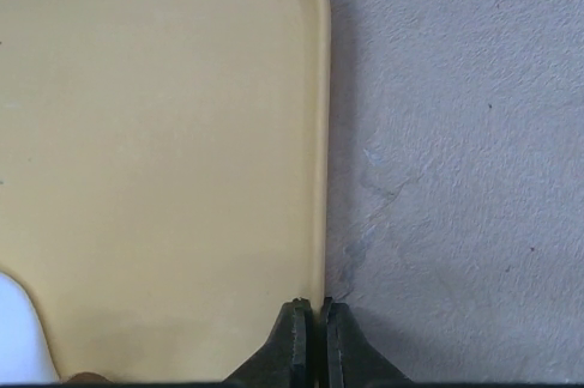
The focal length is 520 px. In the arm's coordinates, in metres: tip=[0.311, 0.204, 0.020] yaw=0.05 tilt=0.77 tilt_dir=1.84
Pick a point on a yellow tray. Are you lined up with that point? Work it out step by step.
Yellow tray: at (321, 133)
Spot straight below the gripper: (324, 298)
Offset right in the picture ≈ 0.000 m
Offset up in the picture ≈ 0.048 m
Picture right, in the arm's axes = (cos(yaw), sin(yaw)) = (cos(0.05), sin(0.05)) = (0.999, 0.050)
Picture up, in the arm's axes = (-sin(yaw), cos(yaw)) = (-0.050, 0.999)
Move = offset right × picture right + offset up × picture up = 0.000 × (0.999, 0.050) + 0.048 × (-0.050, 0.999) = (-0.002, 0.048) m
New position = tip + move = (0.311, 0.204) + (-0.002, 0.048) = (0.309, 0.252) m
Length of the move = √((-0.002)² + 0.048²) = 0.048 m
Lined up (within 0.02 m)? 0.048 ≥ 0.02, so no
